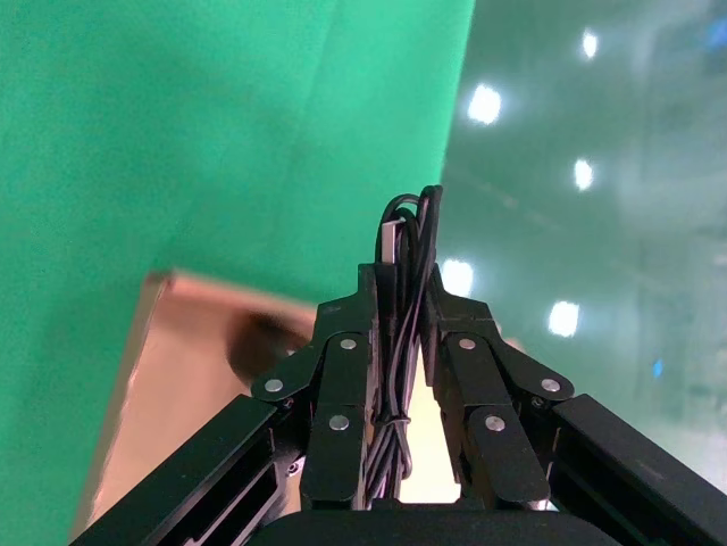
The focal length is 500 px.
Of pixel (x=77, y=431) and pixel (x=551, y=205), which one is farther from the camera?

pixel (x=551, y=205)

What's the as-the-crow-flies distance from pixel (x=551, y=205) to pixel (x=38, y=183) (inches)? No need to be exact.

51

Is the gap between the camera and pixel (x=410, y=131) smaller than 10 inches? Reply YES or NO.

NO

pixel (x=38, y=183) or pixel (x=677, y=218) nearer to camera

pixel (x=38, y=183)

Estimate the distance from the camera to pixel (x=306, y=141). I need it in inches. No need to be exact.

14

Give an estimate of the distance between pixel (x=410, y=131) and pixel (x=77, y=431). I need it in inches. No need to be exact.

12

